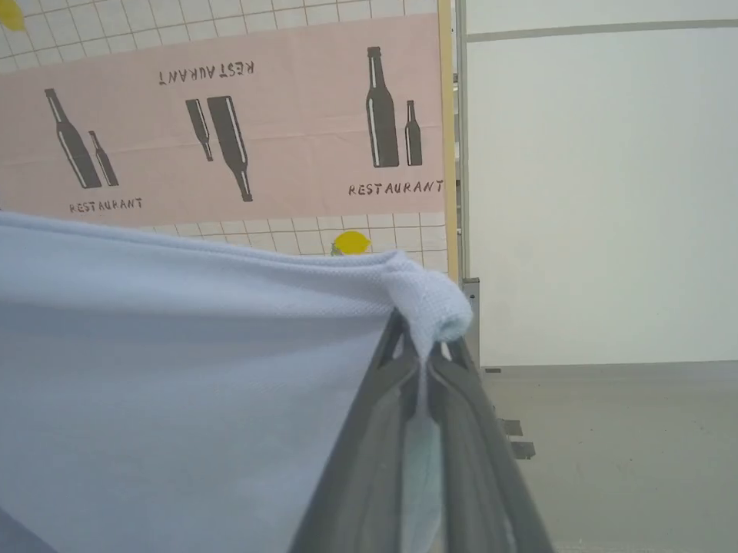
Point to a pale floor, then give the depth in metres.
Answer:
(686, 461), 0.769 metres

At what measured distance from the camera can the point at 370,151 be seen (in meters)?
0.674

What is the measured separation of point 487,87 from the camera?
0.743 meters

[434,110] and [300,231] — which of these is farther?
[300,231]

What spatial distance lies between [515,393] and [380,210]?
0.692 m

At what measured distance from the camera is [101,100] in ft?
2.360

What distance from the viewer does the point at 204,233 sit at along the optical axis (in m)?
0.804

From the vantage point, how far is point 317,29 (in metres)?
0.602

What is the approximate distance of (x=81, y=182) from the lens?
31.75 inches

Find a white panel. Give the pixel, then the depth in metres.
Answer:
(671,193), 0.758 metres

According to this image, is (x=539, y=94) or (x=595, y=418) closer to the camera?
(x=539, y=94)

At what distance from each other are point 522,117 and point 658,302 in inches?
22.98

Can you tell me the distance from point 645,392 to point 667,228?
458 millimetres

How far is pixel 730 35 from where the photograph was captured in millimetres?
612

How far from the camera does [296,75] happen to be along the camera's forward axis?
0.639 meters

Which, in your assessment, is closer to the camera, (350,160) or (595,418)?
(350,160)

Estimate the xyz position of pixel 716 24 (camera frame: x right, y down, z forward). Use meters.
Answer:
(0.638, -0.466, 0.609)

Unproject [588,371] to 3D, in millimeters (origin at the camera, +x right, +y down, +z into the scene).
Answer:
(625, 271, 1021)

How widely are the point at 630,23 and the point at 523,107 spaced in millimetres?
233
